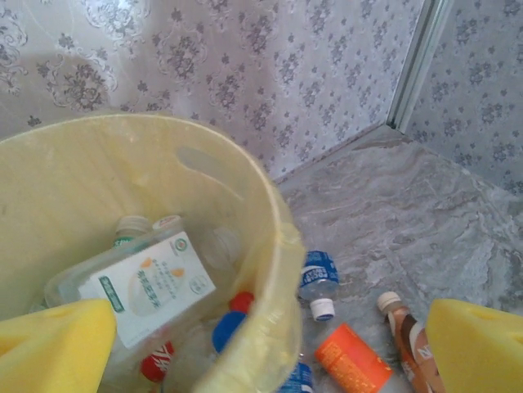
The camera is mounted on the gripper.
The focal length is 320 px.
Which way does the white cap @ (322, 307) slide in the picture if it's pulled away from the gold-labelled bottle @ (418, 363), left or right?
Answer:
left
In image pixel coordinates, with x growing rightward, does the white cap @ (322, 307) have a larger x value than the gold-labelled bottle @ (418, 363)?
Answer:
no
